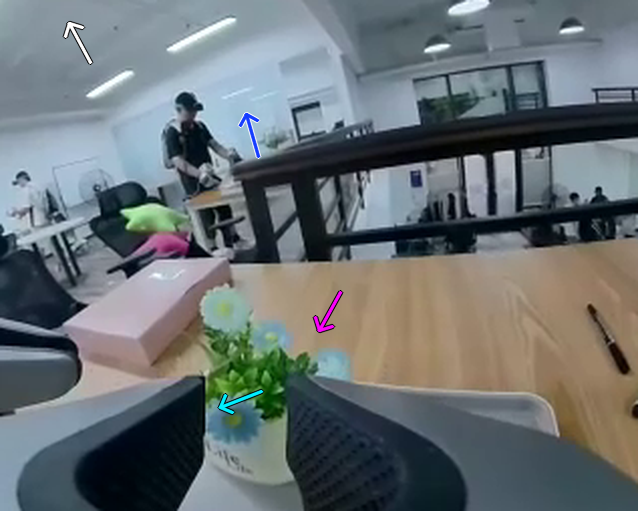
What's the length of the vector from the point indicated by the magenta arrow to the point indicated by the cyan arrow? approx. 0.33 m
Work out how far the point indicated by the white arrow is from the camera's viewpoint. approx. 2.68 m
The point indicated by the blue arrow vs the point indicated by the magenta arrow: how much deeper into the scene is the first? approx. 4.38 m
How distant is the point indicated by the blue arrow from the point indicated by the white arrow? approx. 3.23 m
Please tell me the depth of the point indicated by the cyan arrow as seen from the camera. approx. 0.17 m
